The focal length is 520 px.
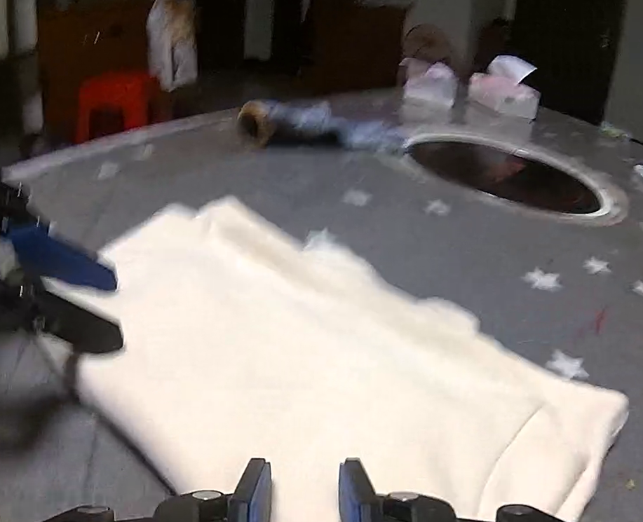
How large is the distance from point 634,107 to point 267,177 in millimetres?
4801

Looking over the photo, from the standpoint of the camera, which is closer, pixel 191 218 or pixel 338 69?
pixel 191 218

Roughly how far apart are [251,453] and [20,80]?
2034 mm

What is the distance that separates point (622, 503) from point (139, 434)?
0.673 feet

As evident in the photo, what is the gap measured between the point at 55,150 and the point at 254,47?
373.8 centimetres

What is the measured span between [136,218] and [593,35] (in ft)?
16.356

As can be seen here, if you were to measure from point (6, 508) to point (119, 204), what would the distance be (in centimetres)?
28.2

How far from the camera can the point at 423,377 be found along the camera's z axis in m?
0.215

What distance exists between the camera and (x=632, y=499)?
18.3 centimetres

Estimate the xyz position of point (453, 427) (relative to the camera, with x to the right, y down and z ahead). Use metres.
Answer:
(0.051, 0.062, 0.187)

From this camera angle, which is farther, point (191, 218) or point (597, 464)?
point (191, 218)

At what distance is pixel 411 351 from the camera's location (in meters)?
0.231

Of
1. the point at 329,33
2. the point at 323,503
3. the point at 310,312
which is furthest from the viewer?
the point at 329,33

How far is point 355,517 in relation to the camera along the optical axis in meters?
0.100

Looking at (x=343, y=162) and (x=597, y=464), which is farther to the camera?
(x=343, y=162)

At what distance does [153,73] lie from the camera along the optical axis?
85.75 inches

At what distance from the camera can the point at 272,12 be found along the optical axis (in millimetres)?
4794

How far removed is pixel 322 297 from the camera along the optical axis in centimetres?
26.4

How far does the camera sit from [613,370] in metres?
0.264

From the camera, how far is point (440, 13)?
157.00 inches

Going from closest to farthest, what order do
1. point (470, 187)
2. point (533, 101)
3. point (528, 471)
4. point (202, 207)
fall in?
point (528, 471), point (202, 207), point (470, 187), point (533, 101)

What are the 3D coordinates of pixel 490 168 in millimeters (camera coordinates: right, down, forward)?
(198, -113, 588)

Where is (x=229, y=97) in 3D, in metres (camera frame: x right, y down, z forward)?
(-0.700, -1.297, 3.917)
